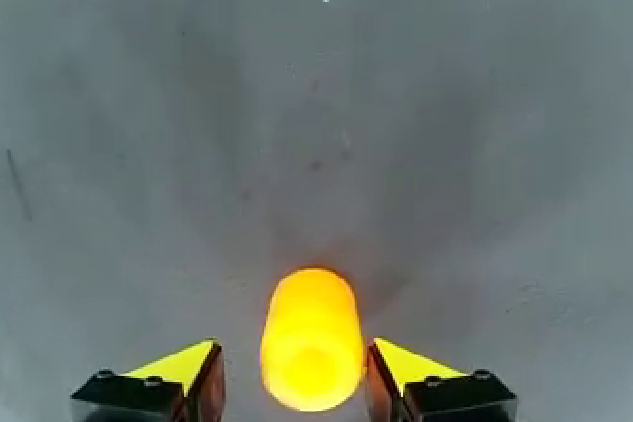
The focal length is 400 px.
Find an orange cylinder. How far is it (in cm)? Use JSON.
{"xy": [312, 352], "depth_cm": 9.7}
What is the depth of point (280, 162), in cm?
14.4
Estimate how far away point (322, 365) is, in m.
0.097
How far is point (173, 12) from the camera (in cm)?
14.1
